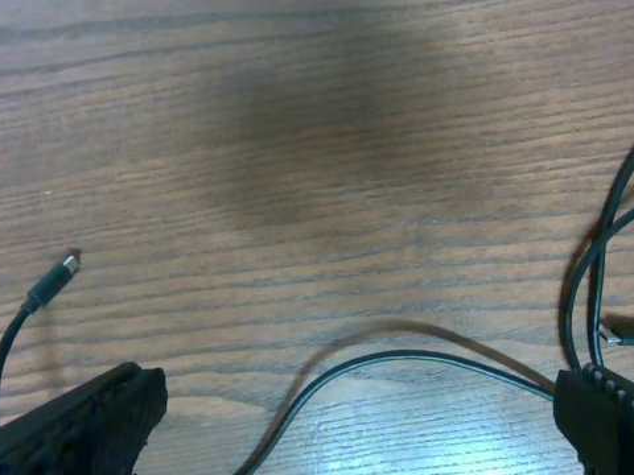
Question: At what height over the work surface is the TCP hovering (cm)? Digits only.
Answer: 12.5

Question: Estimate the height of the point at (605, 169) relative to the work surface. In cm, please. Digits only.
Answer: 0.0

